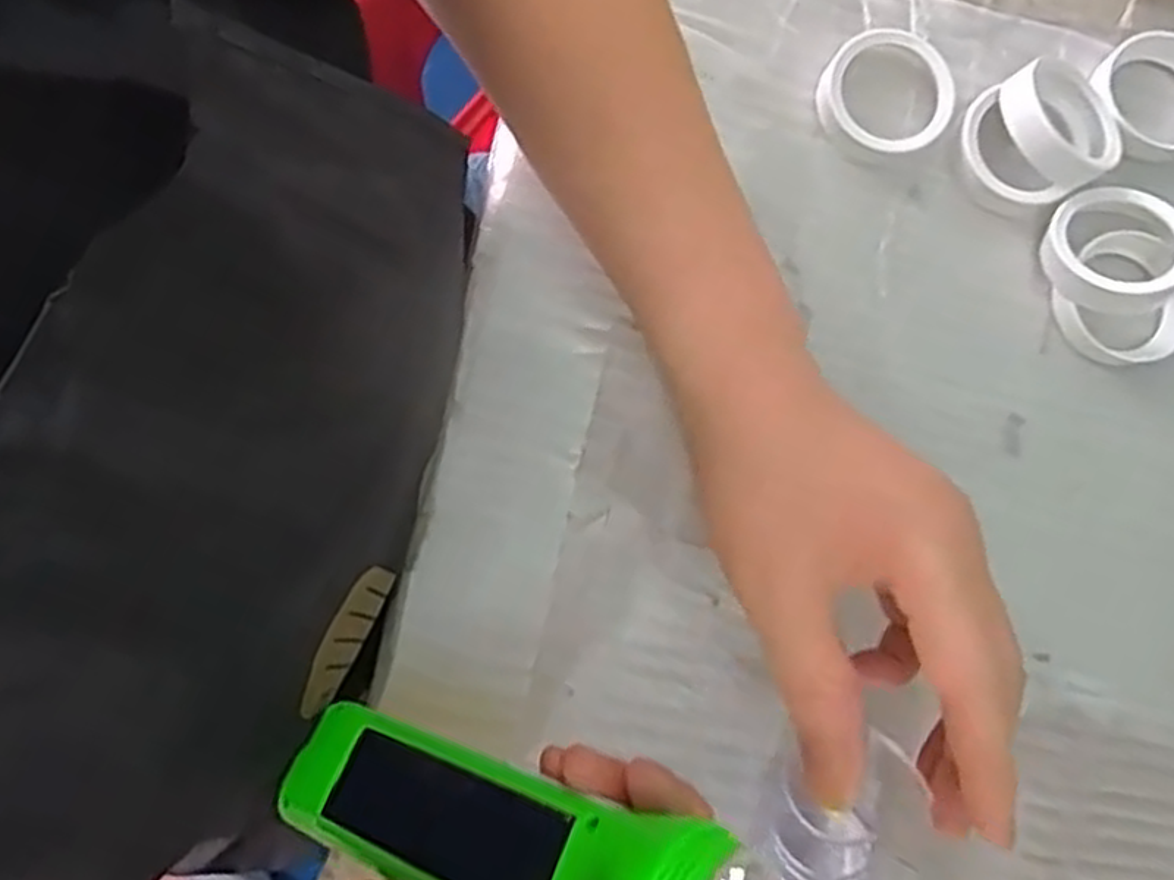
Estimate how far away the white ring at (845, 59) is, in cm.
39.9
